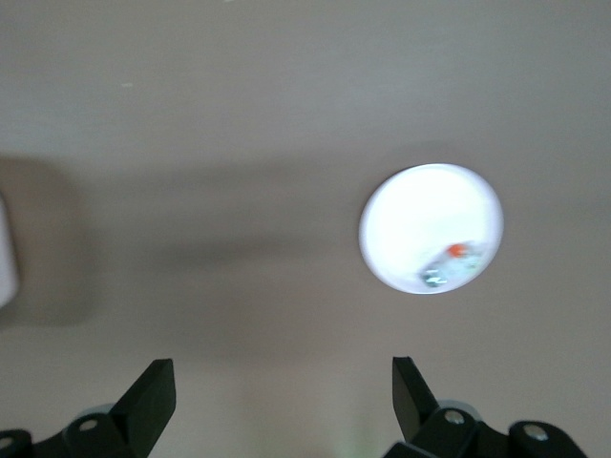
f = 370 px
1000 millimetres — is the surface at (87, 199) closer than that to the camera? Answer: Yes
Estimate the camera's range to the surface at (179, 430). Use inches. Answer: 24.6 inches
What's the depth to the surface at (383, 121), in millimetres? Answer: 479 millimetres
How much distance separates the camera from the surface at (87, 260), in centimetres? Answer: 54.2 centimetres
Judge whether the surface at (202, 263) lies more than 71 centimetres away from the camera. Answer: No
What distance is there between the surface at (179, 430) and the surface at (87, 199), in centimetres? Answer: 41.1 centimetres
